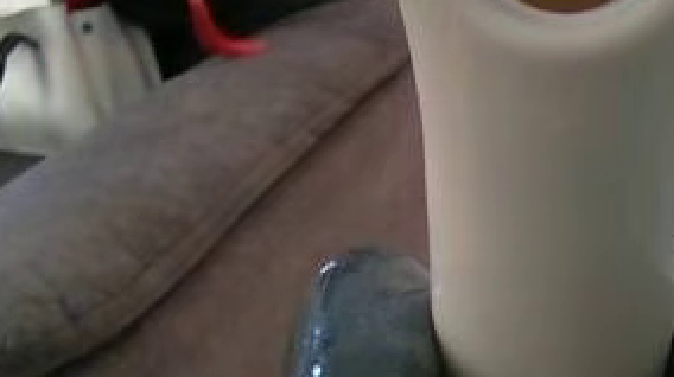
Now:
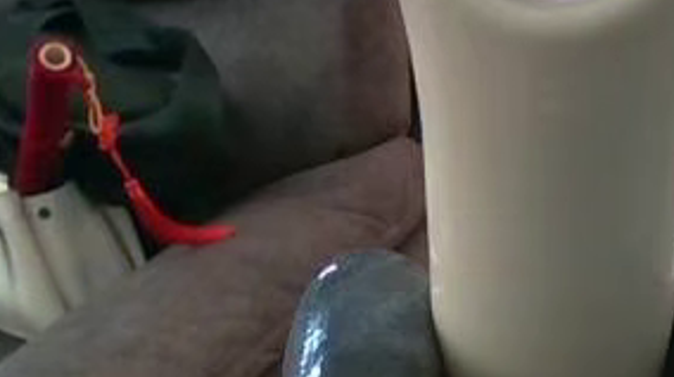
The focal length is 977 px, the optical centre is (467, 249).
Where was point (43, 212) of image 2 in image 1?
[86, 26]
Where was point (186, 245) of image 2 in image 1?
[223, 56]
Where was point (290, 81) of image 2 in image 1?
out of view
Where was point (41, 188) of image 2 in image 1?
[87, 3]
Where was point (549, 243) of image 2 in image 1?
moved
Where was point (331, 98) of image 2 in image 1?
out of view
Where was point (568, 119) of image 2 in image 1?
moved
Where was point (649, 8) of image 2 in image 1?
on the gripper
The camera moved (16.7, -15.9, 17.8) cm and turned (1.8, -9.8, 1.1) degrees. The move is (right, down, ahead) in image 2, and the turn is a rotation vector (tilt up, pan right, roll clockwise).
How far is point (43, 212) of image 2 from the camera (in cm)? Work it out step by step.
Match in image 1: (86, 26)
Lens distortion: small
Without the rotation = (86, 26) rotated by (-1.8, 9.8, -1.1) degrees = (266, 74)
Parallax in x = 266 − 43 = 223 px
Pixels from centre = 266 − 467 = -201 px
Depth = (focal length × move right − pixels from centre × move ahead) / parallax = (977 × 16.7 − (-201) × 17.8) / 223 = (16315.9 − (-3577.8)) / 223 = 19893.7 / 223 = 89.2 cm
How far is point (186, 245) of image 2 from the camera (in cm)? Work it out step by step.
Match in image 1: (223, 56)
Lens distortion: small
Without the rotation = (223, 56) rotated by (-1.8, 9.8, -1.1) degrees = (393, 96)
Parallax in x = 393 − 186 = 207 px
Pixels from centre = 393 − 467 = -74 px
Depth = (focal length × move right − pixels from centre × move ahead) / parallax = (977 × 16.7 − (-74) × 17.8) / 207 = (16315.9 − (-1317.2)) / 207 = 17633.1 / 207 = 85.2 cm
